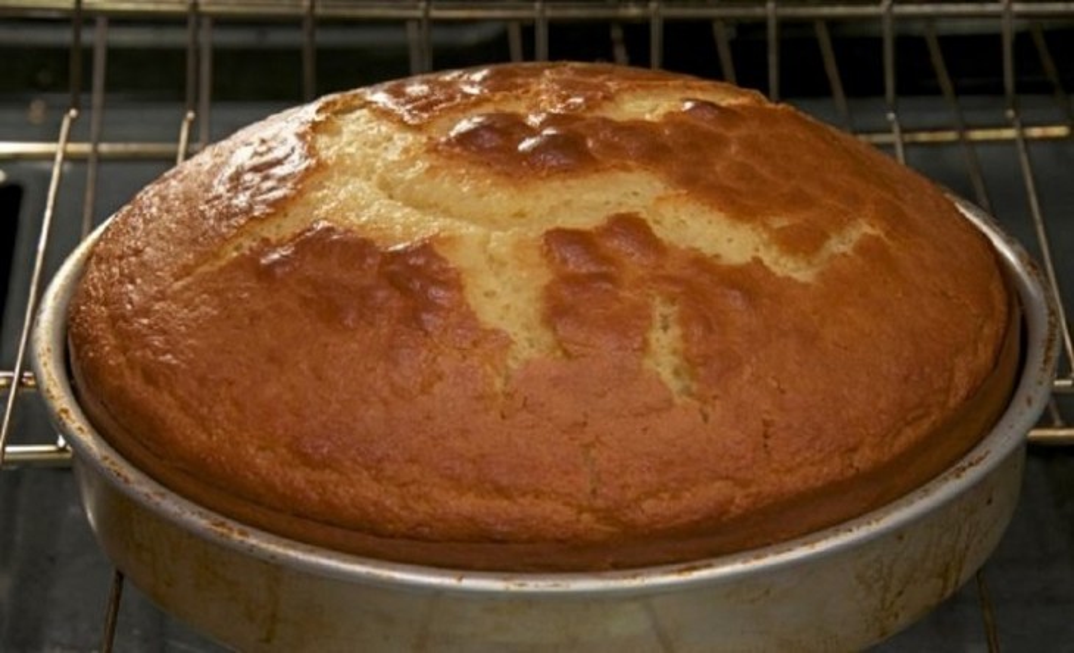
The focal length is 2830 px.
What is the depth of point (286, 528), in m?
0.64
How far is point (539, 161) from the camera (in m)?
0.69
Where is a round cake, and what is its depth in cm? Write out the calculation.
Location: (540, 321)
Opposite edges: (69, 321), (1011, 321)
Apparent size = 1011 − 69 = 942 px
Physical size ≈ 22.0 cm
Depth = focal length × physical size ÷ apparent size = 2830 × 22.0 ÷ 942 = 66.1 cm
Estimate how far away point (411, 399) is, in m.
0.65
